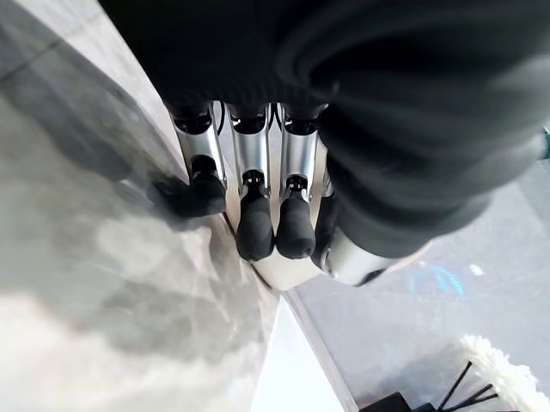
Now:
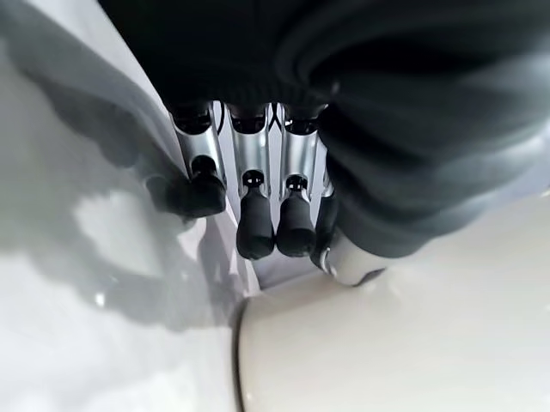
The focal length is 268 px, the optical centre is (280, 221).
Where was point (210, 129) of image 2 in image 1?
on the gripper
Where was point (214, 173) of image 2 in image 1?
on the gripper
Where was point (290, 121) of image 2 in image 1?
on the gripper
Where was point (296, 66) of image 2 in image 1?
on the gripper
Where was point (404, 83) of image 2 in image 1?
on the gripper
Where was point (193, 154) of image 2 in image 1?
on the gripper
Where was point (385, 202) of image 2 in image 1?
on the gripper
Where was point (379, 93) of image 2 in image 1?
on the gripper
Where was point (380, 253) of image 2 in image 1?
on the gripper
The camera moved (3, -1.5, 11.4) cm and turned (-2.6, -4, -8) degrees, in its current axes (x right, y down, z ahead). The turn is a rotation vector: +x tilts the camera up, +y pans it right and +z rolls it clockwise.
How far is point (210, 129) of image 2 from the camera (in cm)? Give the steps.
Same point in image 1: it moves with the camera, so can't triangulate
Depth by eye ≈ 12.0 cm
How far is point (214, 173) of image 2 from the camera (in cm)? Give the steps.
Same point in image 1: it moves with the camera, so can't triangulate
Depth by eye ≈ 13.2 cm
